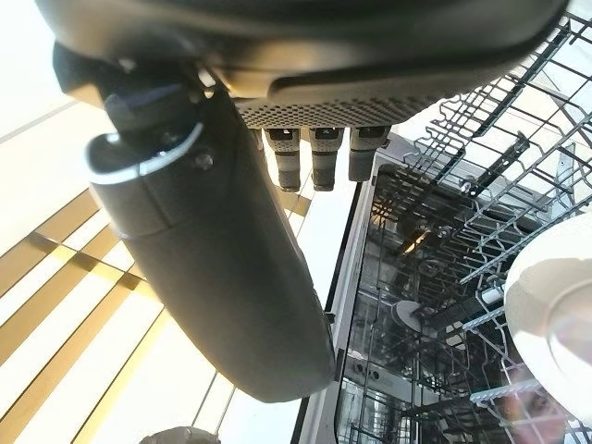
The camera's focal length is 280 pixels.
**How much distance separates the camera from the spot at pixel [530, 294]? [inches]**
It's 9 in away.

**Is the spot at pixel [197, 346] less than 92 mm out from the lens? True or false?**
true

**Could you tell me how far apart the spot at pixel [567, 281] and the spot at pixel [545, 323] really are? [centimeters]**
They're about 4 cm apart.

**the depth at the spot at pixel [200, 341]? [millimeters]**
Depth: 65 mm.

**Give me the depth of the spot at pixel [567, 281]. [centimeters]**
Maybe 20 cm.

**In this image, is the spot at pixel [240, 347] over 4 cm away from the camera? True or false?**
true

